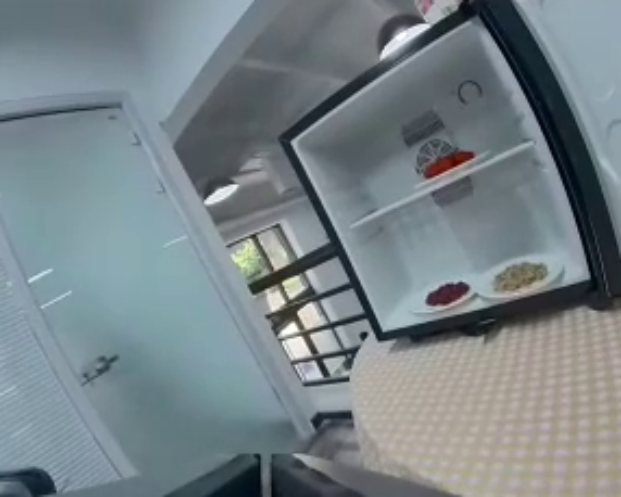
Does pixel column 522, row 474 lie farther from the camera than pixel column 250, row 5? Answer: no
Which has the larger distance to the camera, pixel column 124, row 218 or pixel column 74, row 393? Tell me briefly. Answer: It's pixel column 124, row 218.
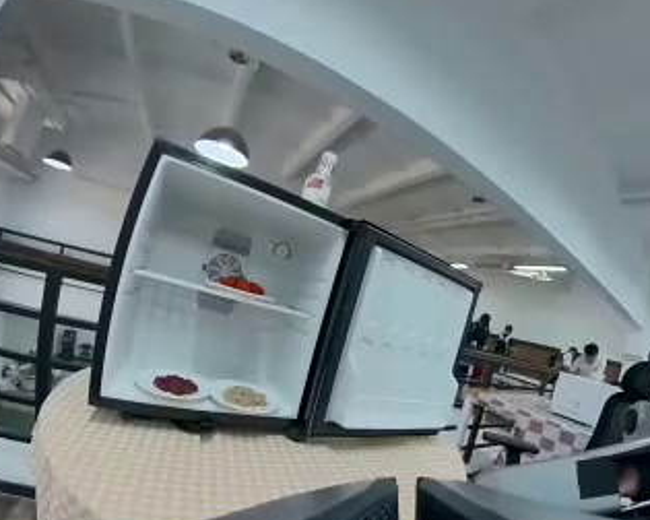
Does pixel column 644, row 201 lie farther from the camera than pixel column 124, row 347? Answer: yes
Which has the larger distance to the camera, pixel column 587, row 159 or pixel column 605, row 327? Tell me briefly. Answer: It's pixel column 605, row 327.
